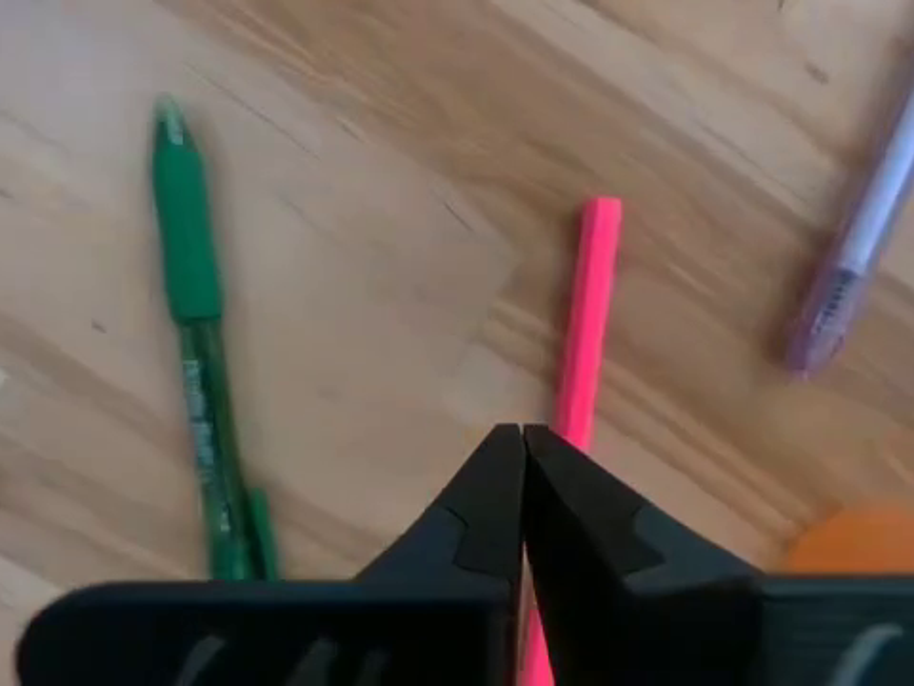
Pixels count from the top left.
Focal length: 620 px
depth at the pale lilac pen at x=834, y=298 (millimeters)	132
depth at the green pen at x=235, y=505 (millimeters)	143
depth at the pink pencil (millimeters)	129
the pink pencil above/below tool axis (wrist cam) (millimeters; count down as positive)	-36
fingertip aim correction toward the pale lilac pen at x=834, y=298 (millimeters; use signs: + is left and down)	[-68, -18]
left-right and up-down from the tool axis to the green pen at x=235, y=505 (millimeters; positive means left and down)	[65, 30]
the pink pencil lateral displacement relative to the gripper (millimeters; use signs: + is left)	-17
